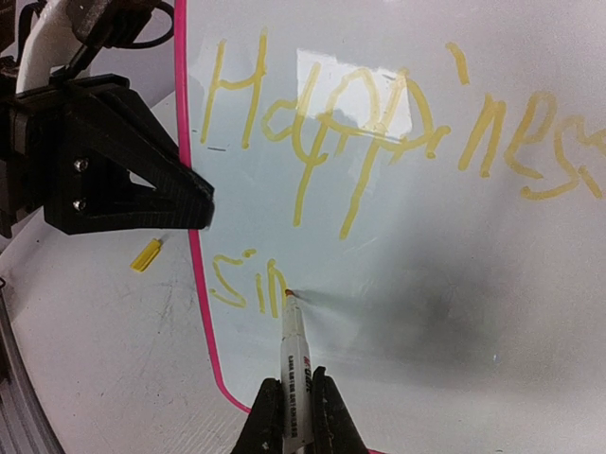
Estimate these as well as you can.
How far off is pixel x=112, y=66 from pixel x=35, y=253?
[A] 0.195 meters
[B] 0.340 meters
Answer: B
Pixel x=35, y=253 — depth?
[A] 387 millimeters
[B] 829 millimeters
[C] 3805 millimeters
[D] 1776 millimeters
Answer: A
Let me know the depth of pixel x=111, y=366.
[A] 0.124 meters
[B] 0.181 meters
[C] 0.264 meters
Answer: C
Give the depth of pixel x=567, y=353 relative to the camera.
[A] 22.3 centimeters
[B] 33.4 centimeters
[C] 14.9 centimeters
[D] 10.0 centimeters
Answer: D
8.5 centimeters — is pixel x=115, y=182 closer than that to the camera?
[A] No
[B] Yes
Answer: A
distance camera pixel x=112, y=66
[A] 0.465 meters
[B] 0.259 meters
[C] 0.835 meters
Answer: A
